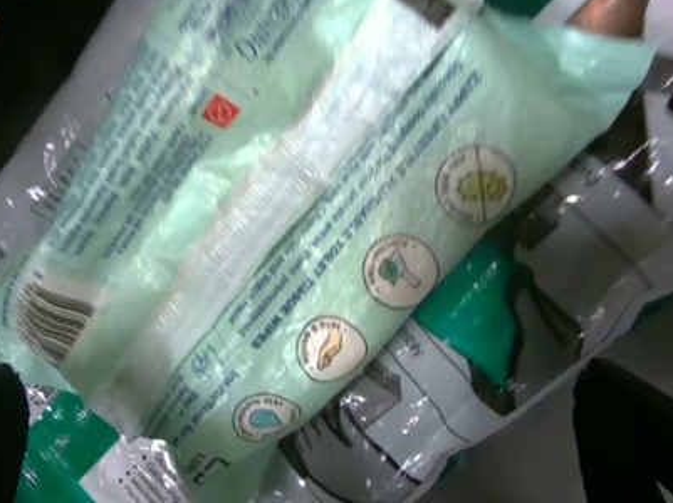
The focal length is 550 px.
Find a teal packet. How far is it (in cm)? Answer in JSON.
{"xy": [343, 118], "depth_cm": 9.1}
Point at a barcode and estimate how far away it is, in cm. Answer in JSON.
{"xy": [52, 312], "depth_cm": 11.0}
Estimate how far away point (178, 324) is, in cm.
10.4
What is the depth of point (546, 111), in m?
0.088
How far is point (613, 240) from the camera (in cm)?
10.3
